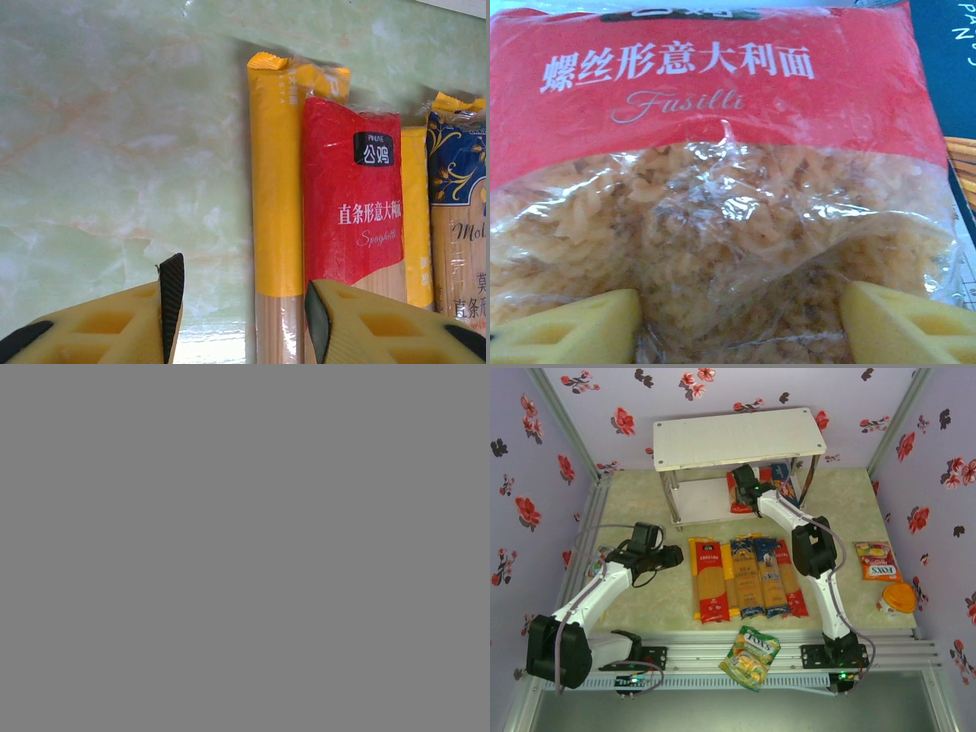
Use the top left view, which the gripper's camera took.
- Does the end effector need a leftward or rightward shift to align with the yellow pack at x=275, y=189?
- It's right for the yellow pack at x=275, y=189.
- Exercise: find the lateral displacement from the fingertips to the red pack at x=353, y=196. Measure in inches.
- That's 2.5 in right.
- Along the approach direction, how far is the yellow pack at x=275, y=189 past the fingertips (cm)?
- Still 9.2 cm.
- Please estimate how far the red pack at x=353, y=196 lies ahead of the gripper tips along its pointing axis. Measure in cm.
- Roughly 8.1 cm ahead of the tips.
